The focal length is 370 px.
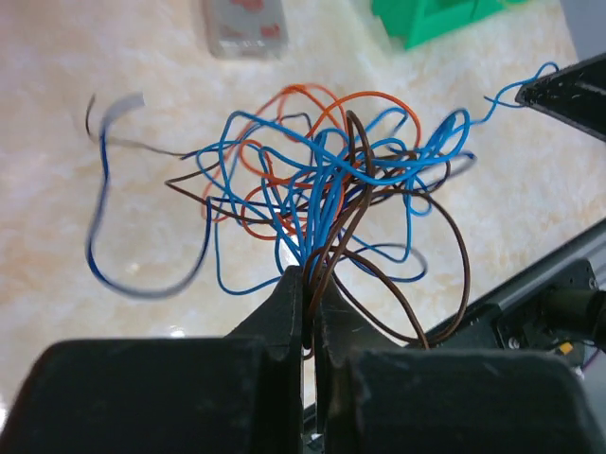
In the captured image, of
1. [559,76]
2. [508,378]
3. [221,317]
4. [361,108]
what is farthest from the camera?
[361,108]

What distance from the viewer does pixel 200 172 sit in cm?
32.9

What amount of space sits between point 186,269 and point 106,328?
76 mm

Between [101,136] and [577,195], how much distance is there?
0.608m

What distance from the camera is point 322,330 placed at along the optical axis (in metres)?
0.083

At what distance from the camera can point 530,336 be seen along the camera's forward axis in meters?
0.453

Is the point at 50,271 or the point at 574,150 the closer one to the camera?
the point at 50,271

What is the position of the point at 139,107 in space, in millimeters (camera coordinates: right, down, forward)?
(-143, -103, 313)

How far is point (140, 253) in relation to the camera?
0.305m

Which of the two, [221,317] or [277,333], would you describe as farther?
[221,317]

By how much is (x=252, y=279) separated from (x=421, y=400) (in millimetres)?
317

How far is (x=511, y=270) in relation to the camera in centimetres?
46.9

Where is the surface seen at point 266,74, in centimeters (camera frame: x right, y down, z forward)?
(-4.0, -15.0, 36.0)

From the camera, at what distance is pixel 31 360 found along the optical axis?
0.888ft

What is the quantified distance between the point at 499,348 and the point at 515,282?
50.4cm

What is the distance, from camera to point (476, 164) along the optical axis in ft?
1.505

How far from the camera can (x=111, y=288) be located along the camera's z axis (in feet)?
0.966

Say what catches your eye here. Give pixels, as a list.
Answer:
- cables (331, 180)
